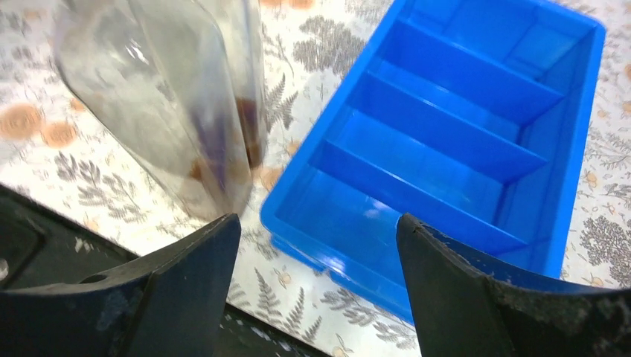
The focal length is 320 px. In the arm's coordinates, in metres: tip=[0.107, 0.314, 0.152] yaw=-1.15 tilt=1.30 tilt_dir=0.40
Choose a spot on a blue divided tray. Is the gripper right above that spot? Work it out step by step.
Blue divided tray: at (446, 139)
Going straight down, the gripper lands at: (309, 250)
Offset right in the image ≈ 0.134 m
Offset up in the image ≈ 0.123 m
Image right, in the arm's axes = (cos(yaw), sin(yaw)) = (cos(-1.15), sin(-1.15)) = (0.408, -0.913)
Image up, in the arm's axes = (-sin(yaw), cos(yaw)) = (0.913, 0.408)
Move = offset right × image right + offset up × image up = 0.134 × (0.408, -0.913) + 0.123 × (0.913, 0.408) = (0.167, -0.072) m
Goal = tip + move = (0.107, 0.314) + (0.167, -0.072) = (0.274, 0.242) m
Distance to move = √(0.167² + (-0.072)²) = 0.182 m
Lined up (within 0.02 m)? 0.182 ≥ 0.02, so no
